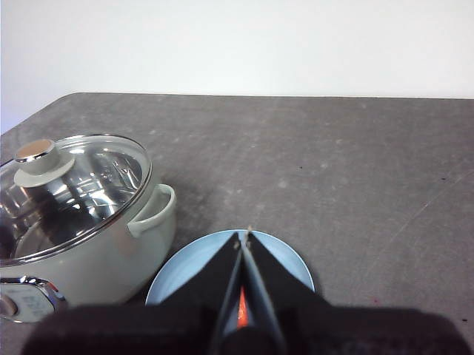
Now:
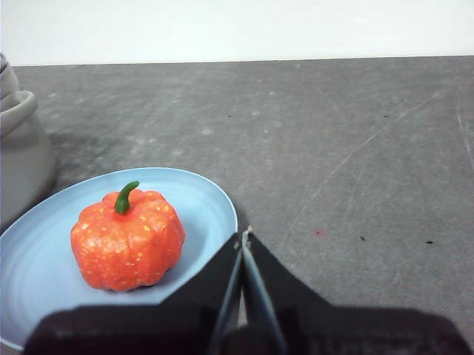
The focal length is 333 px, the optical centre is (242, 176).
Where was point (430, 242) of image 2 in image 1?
[465, 320]
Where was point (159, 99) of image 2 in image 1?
[240, 142]
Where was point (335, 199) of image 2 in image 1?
[391, 269]
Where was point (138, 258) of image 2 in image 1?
hidden
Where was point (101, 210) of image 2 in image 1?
hidden
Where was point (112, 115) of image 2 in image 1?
[204, 159]
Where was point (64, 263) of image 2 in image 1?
hidden
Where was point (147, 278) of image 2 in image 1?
hidden
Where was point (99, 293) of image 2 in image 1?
hidden
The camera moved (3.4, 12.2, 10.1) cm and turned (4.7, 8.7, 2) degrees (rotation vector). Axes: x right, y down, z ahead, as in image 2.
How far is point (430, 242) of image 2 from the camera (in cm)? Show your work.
Same point in image 1: (465, 320)
Lens distortion: small
Corrected for the turn = (465, 320) rotated by (-4.7, -8.7, -2) degrees = (409, 333)
Disparity in y = 333 - 242 = 91 px
Pixels from centre = 333 - 176 = 157 px
Depth = (focal length * move down - pixels from centre * move ahead) / disparity = (333 * 12.2 - 157 * 10.1) / 91 = (4062.6 - 1585.7) / 91 = 2476.9 / 91 = 27.2 cm
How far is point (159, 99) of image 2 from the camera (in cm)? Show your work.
Same point in image 1: (240, 142)
Lens distortion: small
Corrected for the turn = (240, 142) rotated by (-4.7, -8.7, -2) degrees = (188, 170)
Disparity in y = 170 - 99 = 71 px
Pixels from centre = 170 - 176 = -6 px
Depth = (focal length * move down - pixels from centre * move ahead) / disparity = (333 * 12.2 - (-6) * 10.1) / 71 = (4062.6 - (-60.6)) / 71 = 4123.2 / 71 = 58.1 cm
